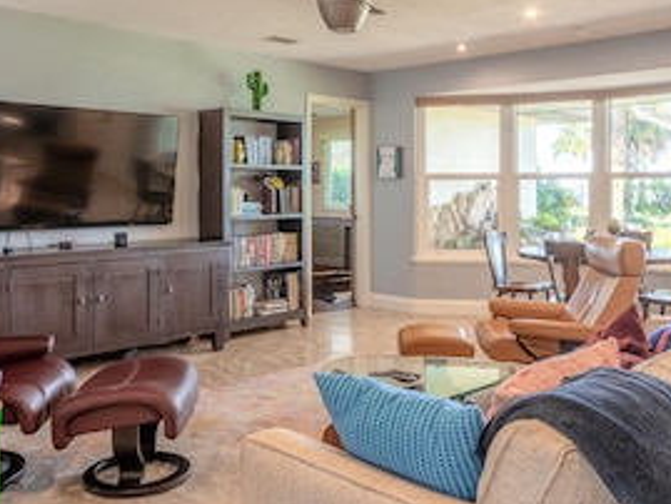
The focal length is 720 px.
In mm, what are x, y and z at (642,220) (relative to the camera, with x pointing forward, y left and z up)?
(6111, -2667, 284)

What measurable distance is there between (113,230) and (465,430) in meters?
4.53

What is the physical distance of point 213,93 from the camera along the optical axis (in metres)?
6.00

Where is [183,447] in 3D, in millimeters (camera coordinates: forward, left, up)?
(3503, 694, -891)

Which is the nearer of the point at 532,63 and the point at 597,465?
the point at 597,465

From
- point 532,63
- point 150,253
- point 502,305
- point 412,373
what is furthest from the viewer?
point 532,63

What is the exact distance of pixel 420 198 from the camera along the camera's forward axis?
7.00 metres

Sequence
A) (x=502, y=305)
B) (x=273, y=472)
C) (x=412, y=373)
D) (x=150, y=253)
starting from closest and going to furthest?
(x=273, y=472) < (x=412, y=373) < (x=502, y=305) < (x=150, y=253)

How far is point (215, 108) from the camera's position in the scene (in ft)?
19.3

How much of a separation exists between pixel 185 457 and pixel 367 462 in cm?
195

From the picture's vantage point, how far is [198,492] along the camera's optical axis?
9.89 ft

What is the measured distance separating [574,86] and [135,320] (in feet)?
13.4

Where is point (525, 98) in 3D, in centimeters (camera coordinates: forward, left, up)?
(653, -178, 144)

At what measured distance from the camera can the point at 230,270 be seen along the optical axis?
5.77m

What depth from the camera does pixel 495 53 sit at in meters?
6.24

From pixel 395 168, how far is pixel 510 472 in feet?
19.7

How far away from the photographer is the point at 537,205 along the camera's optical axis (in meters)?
6.67

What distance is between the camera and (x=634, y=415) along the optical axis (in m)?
1.25

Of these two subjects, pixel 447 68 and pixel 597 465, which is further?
pixel 447 68

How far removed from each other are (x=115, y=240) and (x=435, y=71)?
332 centimetres

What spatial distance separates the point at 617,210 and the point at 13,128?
484 cm

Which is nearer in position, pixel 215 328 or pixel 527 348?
pixel 527 348

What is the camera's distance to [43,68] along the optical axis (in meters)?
5.04
